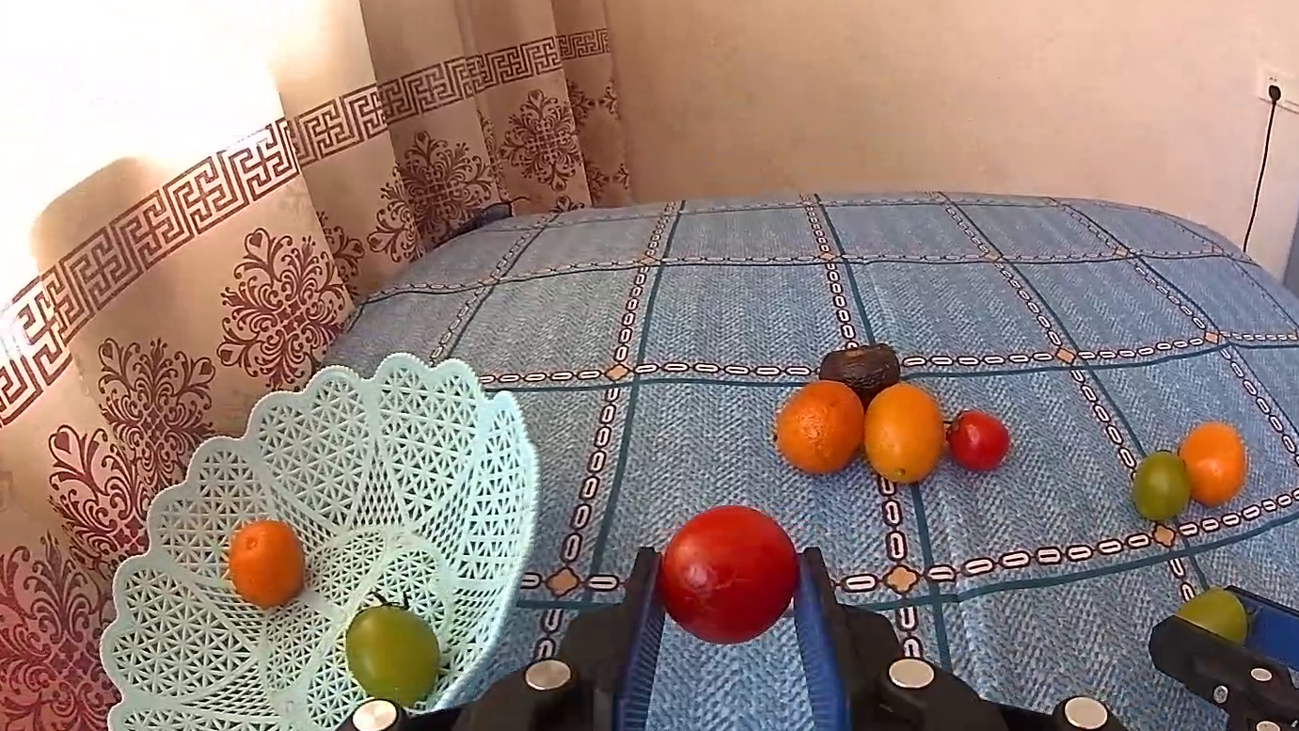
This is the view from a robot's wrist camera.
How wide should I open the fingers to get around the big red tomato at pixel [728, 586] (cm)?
~2.9 centimeters
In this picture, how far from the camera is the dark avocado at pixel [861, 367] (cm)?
~25.7 centimeters
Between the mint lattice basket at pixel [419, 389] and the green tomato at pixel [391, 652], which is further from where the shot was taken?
the mint lattice basket
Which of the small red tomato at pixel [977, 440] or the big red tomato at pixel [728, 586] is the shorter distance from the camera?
the big red tomato
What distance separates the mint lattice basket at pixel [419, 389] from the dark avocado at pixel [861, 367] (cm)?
~19.9 centimeters
